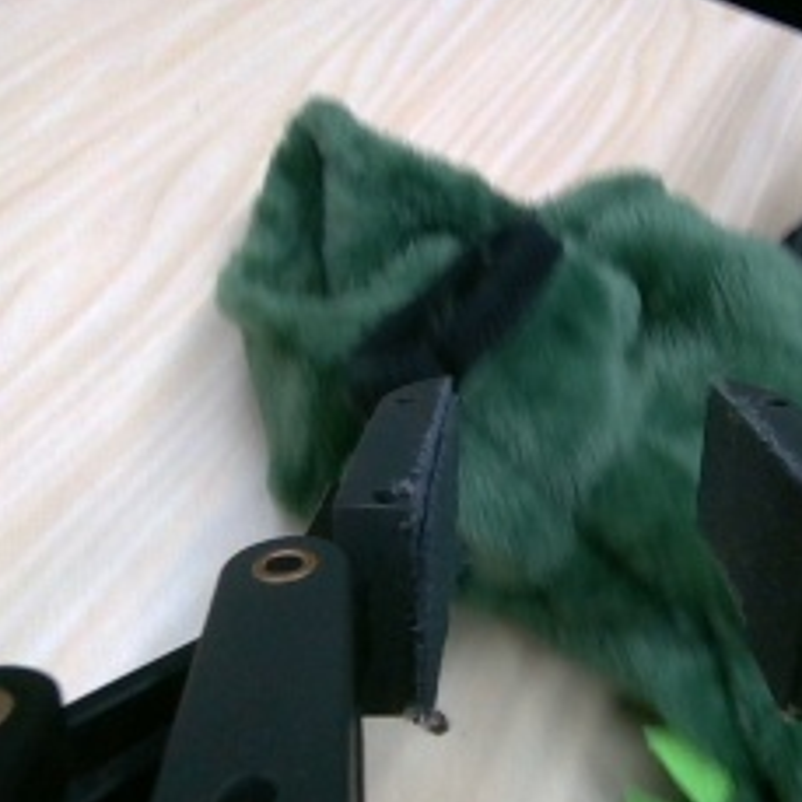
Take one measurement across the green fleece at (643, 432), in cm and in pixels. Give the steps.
Real span ≈ 10.0 cm
Edge pixels: (568, 649), (715, 226)
Span in pixels = √((715 - 568)² + (649 - 226)²) = 448 px
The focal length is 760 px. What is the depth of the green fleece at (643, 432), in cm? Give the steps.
Depth = focal length · real span / span in pixels = 760 · 10.0 / 448 = 17.0 cm
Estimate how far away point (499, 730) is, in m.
0.171
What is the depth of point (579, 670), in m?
0.181
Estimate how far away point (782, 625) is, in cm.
7.9
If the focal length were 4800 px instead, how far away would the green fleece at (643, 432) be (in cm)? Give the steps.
Depth = focal length · real span / span in pixels = 4800 · 10.0 / 448 = 107.1 cm
